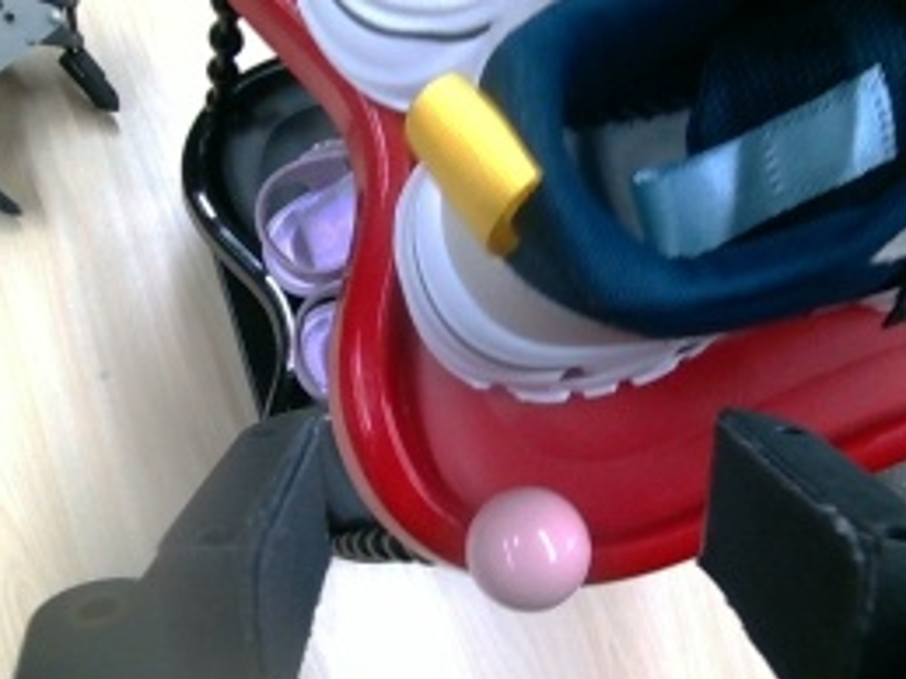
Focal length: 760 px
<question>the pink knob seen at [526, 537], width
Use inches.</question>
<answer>1.2</answer>
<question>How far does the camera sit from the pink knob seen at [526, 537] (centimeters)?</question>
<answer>18.4</answer>
